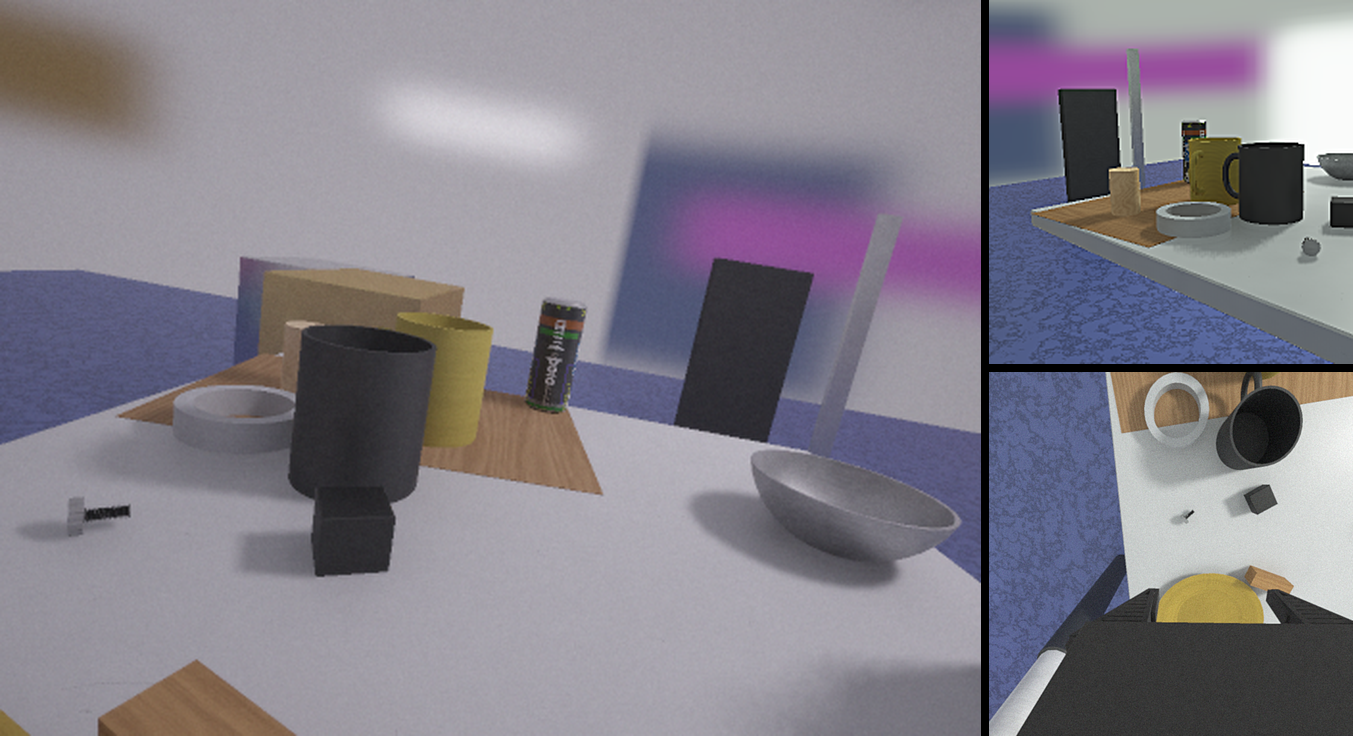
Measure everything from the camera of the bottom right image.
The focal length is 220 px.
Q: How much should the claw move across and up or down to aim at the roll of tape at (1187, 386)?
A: 1.0 cm to the left / 19.1 cm up
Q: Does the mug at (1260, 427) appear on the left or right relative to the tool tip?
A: Right
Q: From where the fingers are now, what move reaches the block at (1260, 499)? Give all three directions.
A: 12.0 cm to the right / 2.5 cm up / 27.2 cm forward
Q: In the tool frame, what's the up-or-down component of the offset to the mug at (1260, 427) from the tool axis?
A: 13.8 cm up
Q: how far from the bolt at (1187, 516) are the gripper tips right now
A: Approx. 29.1 cm
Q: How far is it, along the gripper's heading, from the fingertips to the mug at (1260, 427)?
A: Approx. 30.6 cm
